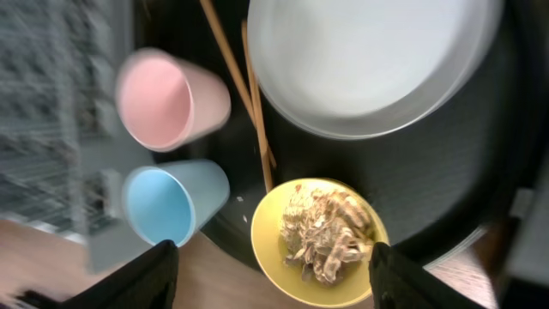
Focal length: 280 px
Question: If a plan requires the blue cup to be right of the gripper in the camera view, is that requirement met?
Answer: No

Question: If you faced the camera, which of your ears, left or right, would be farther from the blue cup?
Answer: Left

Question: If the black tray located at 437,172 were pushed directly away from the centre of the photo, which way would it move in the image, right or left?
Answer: Right

